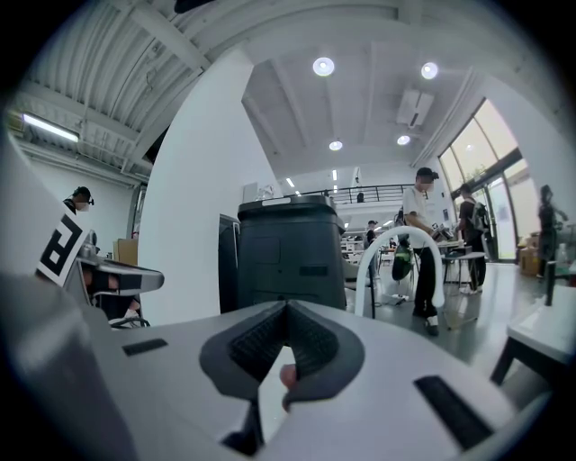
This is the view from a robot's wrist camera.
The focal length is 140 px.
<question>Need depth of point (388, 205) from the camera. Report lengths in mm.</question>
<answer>Approx. 4784 millimetres</answer>
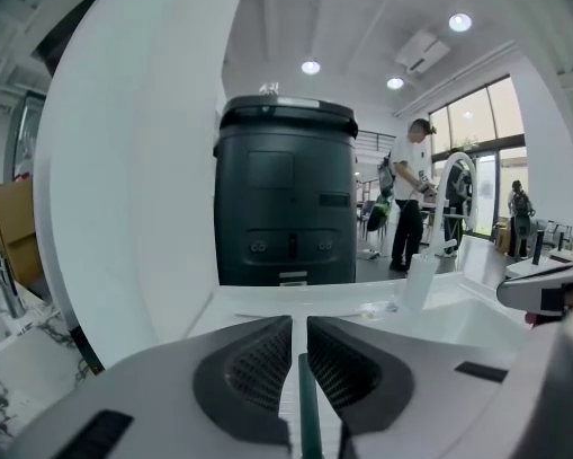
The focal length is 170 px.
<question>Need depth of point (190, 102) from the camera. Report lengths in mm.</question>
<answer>Approx. 234 millimetres</answer>
